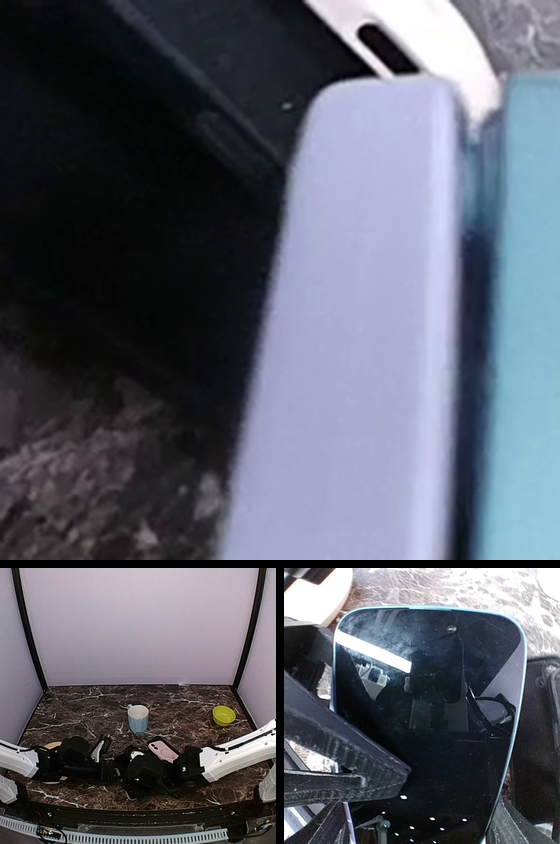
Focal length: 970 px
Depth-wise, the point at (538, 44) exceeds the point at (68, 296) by 22.7 centimetres.
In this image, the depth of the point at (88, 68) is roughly 19.0 centimetres.
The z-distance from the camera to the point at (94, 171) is 18.6 centimetres.
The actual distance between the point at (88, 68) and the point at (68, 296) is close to 4.7 centimetres.
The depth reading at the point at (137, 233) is 19.2 centimetres.
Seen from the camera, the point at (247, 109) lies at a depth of 17.8 centimetres.
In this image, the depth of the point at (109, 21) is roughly 15.7 centimetres.
